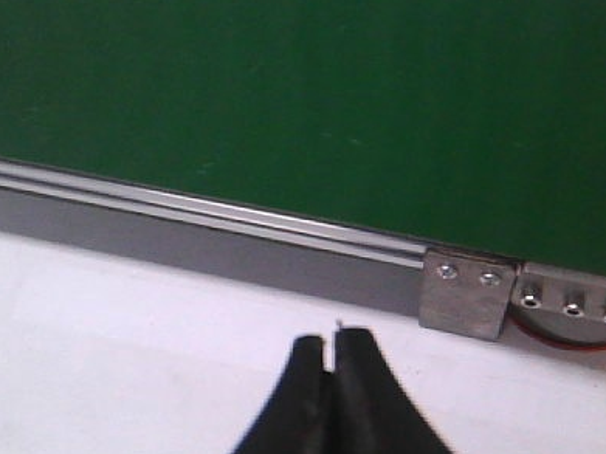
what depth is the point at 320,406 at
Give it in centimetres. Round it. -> About 9 cm.
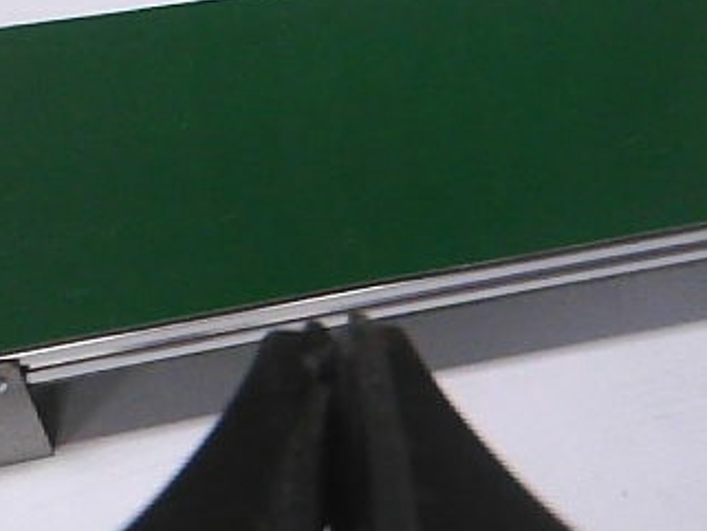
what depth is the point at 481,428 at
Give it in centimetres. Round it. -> About 41 cm.
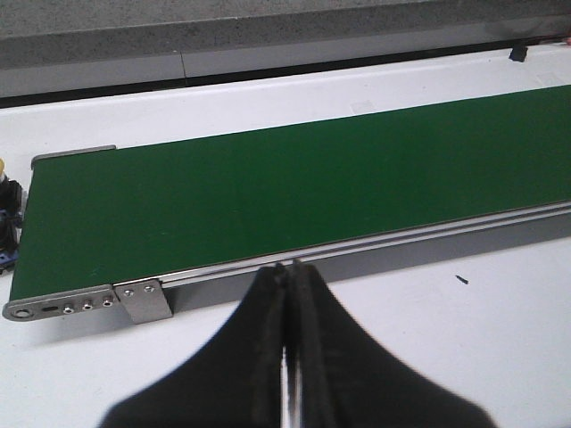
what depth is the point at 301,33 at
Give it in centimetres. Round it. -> About 57 cm.
